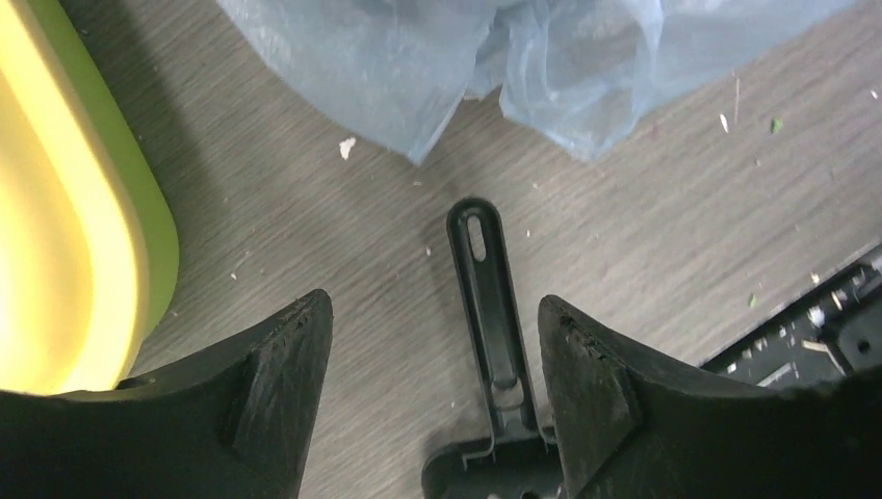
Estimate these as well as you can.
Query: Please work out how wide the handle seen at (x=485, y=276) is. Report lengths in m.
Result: 0.021 meters
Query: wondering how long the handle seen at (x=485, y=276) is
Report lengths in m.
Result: 0.111 meters
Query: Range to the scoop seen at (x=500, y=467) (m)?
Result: 0.201 meters
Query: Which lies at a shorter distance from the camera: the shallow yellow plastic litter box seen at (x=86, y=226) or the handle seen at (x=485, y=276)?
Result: The shallow yellow plastic litter box
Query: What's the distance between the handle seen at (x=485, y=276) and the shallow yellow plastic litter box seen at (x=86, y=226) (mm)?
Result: 139 millimeters
